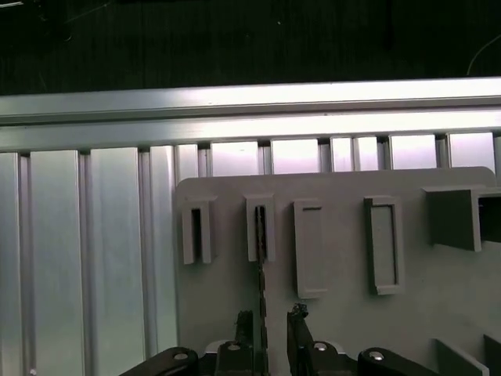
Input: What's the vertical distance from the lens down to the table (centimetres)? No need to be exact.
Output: 20 cm
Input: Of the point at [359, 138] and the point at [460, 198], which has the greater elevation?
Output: The point at [460, 198]
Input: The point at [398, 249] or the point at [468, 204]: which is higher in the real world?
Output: The point at [468, 204]
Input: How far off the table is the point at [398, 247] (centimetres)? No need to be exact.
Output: 2 cm
